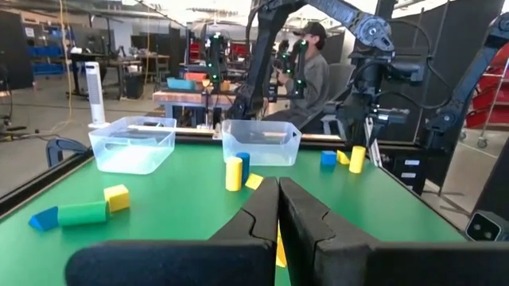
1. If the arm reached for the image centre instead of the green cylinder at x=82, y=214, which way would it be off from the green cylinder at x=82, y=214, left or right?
right
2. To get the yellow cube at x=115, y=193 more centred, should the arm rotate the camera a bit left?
yes
